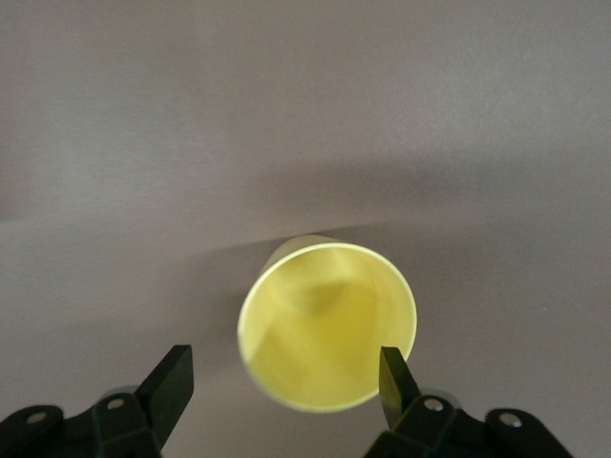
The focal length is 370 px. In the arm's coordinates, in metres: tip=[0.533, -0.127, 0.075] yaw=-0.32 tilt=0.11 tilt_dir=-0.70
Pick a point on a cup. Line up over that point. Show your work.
Cup: at (328, 324)
Going straight down, the gripper lands at: (285, 372)
Offset right in the image: about 0.028 m
Offset up in the image: about -0.001 m
Image right, in the arm's axes = (cos(yaw), sin(yaw)) = (cos(-0.32), sin(-0.32)) = (0.949, -0.315)
Image up, in the arm's axes = (-sin(yaw), cos(yaw)) = (0.315, 0.949)
Move = offset right * image right + offset up * image up = 0.028 * (0.949, -0.315) + (-0.001) * (0.315, 0.949) = (0.026, -0.010) m
New position = tip + move = (0.533, -0.127) + (0.026, -0.010) = (0.559, -0.137) m
Length of the move = sqrt(0.026^2 + (-0.010)^2) = 0.028 m
Lined up before moving (within 0.02 m)? 0.028 >= 0.02, so no
